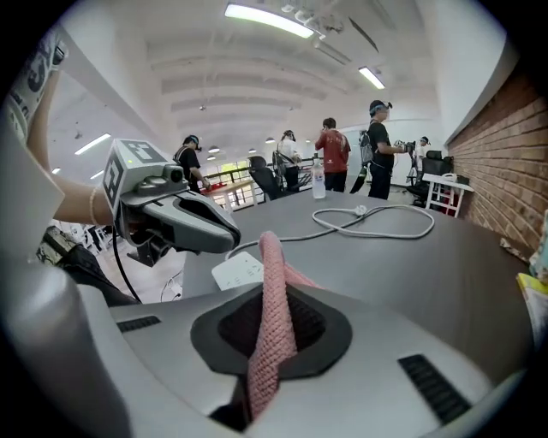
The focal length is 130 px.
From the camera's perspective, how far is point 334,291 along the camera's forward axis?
0.183 metres

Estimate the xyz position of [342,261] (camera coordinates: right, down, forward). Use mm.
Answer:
(137, 89, 239)

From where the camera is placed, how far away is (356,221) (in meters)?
0.370

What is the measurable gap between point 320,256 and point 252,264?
14.7cm

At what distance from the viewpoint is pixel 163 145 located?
3.079m

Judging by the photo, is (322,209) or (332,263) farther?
(322,209)

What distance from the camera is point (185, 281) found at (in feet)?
0.784

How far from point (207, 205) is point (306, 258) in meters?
0.218

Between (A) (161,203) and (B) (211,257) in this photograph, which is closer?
(A) (161,203)

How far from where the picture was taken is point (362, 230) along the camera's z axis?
32.5cm

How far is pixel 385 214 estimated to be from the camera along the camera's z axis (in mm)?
381

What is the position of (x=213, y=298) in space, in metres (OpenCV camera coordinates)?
(-0.036, 0.047, 0.063)

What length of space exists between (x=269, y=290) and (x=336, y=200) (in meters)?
0.607

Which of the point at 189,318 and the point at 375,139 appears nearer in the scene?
the point at 189,318

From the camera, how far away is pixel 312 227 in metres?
0.386

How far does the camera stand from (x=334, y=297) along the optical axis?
0.069m

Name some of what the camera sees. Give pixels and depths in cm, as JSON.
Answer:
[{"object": "power strip", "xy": [238, 270], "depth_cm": 22.2}, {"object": "cloth", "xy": [271, 256], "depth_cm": 11.1}]

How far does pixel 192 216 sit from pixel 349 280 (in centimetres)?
25.3
